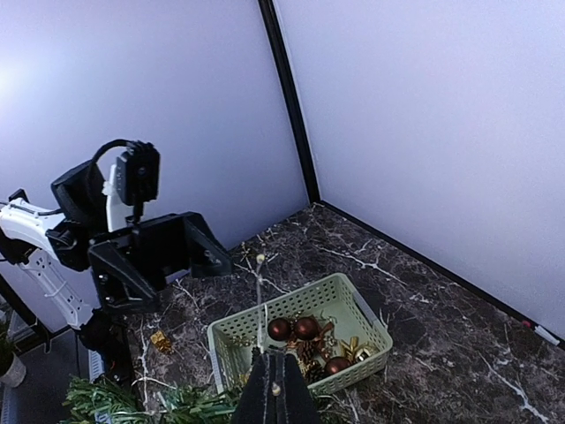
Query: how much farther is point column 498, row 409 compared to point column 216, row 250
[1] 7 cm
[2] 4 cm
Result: 1
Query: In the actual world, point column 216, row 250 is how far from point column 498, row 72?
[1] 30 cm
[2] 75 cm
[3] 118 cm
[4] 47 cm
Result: 4
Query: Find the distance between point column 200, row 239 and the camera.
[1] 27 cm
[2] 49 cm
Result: 1
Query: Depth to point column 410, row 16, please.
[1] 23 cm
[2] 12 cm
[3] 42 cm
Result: 3
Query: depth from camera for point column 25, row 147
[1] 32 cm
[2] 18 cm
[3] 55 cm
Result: 3
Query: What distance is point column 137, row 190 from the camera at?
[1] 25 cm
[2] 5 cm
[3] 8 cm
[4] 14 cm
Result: 1
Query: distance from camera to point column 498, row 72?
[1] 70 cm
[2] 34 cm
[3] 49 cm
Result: 2
